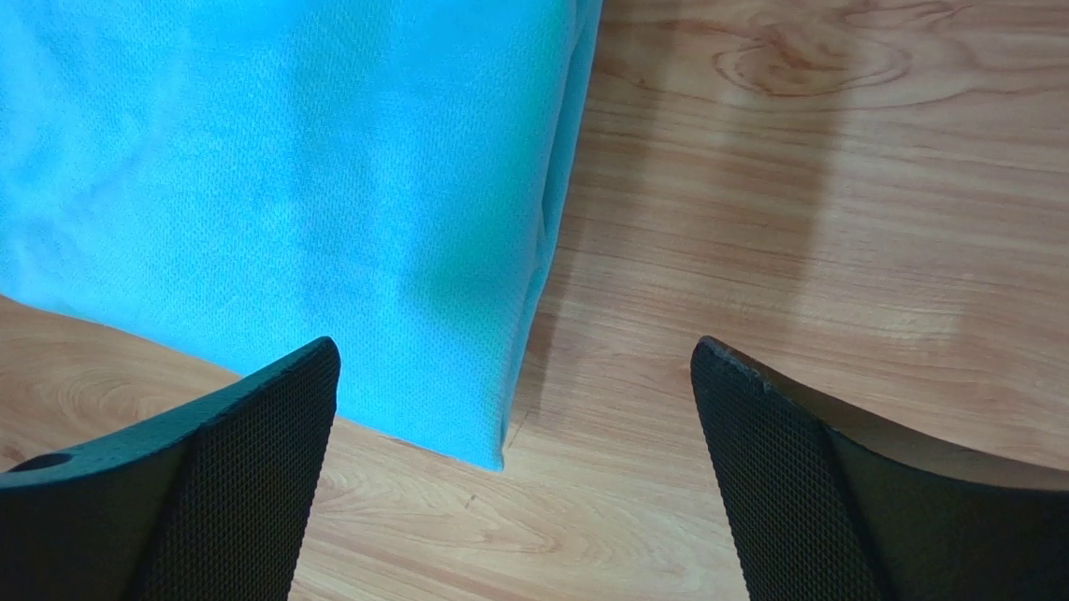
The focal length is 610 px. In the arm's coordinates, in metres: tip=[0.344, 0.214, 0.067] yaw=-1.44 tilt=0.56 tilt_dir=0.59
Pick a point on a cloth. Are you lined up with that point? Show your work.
Cloth: pixel (253, 151)
Going straight down, the gripper lands at: (563, 270)
Offset right in the picture ≈ -0.087 m
Offset up in the picture ≈ 0.041 m
Picture right, in the arm's axes = (cos(yaw), sin(yaw)) = (cos(-1.44), sin(-1.44)) = (0.130, -0.991)
Picture up, in the arm's axes = (-sin(yaw), cos(yaw)) = (0.991, 0.130)
Move = offset right × picture right + offset up × picture up = -0.087 × (0.130, -0.991) + 0.041 × (0.991, 0.130) = (0.029, 0.092) m
New position = tip + move = (0.344, 0.214) + (0.029, 0.092) = (0.373, 0.306) m
Length of the move = √(0.029² + 0.092²) = 0.096 m
Lined up (within 0.02 m)? 0.096 ≥ 0.02, so no
